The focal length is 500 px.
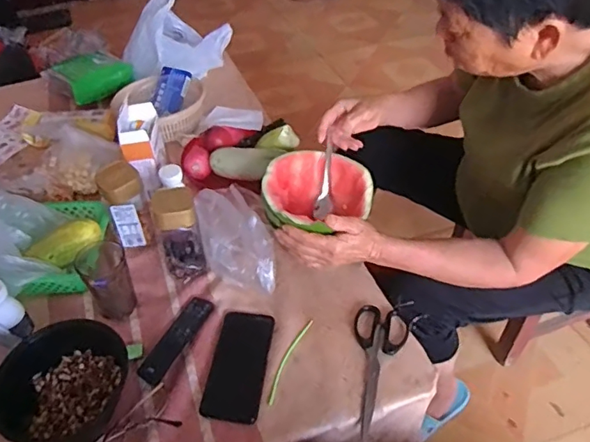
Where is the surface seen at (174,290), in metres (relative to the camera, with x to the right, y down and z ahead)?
(-0.194, 0.112, 0.777)

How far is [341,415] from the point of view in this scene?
0.64 m

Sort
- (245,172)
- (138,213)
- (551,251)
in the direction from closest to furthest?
(551,251) → (138,213) → (245,172)

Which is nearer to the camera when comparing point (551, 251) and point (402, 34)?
point (551, 251)

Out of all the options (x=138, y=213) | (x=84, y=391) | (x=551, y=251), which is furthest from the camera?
(x=138, y=213)

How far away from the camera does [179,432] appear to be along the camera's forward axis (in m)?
0.62

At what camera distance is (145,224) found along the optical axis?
0.83m

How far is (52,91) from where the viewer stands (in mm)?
1233

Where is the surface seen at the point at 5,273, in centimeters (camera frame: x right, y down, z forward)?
(-43.0, 7.7, 69.7)

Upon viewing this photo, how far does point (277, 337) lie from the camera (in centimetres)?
71.6

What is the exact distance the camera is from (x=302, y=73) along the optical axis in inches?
87.85

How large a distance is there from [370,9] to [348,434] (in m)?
2.49

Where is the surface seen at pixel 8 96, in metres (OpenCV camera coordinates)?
(-0.767, -0.334, 1.257)

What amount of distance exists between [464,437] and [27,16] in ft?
8.77

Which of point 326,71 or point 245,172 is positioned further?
point 326,71

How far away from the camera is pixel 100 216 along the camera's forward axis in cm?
82.8

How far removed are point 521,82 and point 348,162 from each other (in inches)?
10.65

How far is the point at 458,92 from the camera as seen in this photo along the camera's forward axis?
36.42 inches

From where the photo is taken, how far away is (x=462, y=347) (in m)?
1.19

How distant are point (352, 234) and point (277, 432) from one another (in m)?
0.28

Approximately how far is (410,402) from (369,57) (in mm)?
1844

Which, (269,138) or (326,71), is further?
(326,71)

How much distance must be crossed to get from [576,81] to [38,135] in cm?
99.4
